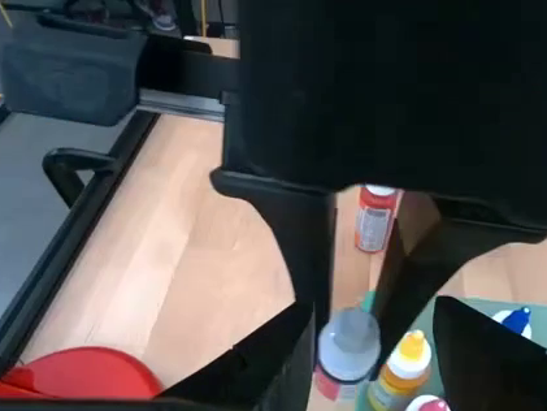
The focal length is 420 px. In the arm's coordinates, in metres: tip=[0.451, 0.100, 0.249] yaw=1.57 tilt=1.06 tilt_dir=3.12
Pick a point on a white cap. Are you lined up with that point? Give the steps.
White cap: pixel (407, 368)
Going straight down, the gripper lands at: (371, 338)
Gap right in the picture ≈ 0.039 m
Gap up in the picture ≈ 0.053 m (as if seen from straight overhead; perspective puts the point's pixel below the landing spot)
Picture right, in the arm's axes = (cos(yaw), sin(yaw)) = (cos(1.57), sin(1.57)) = (0.001, 1.000)
Picture up, in the arm's axes = (-sin(yaw), cos(yaw)) = (-1.000, 0.001)
Move = gap right · picture right + gap up · picture up = 0.039 · (0.001, 1.000) + 0.053 · (-1.000, 0.001) = (-0.053, 0.039) m
New position = tip + move = (0.451, 0.100) + (-0.053, 0.039) = (0.398, 0.139) m
Distance to move = √((-0.053)² + 0.039²) = 0.066 m
Lined up (within 0.02 m)? 0.066 ≥ 0.02, so no
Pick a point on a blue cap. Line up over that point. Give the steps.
Blue cap: pixel (522, 314)
Going straight down, the gripper lands at: (371, 338)
Gap right in the picture ≈ 0.112 m
Gap up in the picture ≈ 0.080 m
Picture right, in the arm's axes = (cos(yaw), sin(yaw)) = (cos(1.57), sin(1.57)) = (0.001, 1.000)
Picture up, in the arm's axes = (-sin(yaw), cos(yaw)) = (-1.000, 0.001)
Move = gap right · picture right + gap up · picture up = 0.112 · (0.001, 1.000) + 0.080 · (-1.000, 0.001) = (-0.080, 0.112) m
New position = tip + move = (0.451, 0.100) + (-0.080, 0.112) = (0.371, 0.212) m
Distance to move = √((-0.080)² + 0.112²) = 0.138 m
Already lined up (within 0.02 m)? 0.138 ≥ 0.02, so no
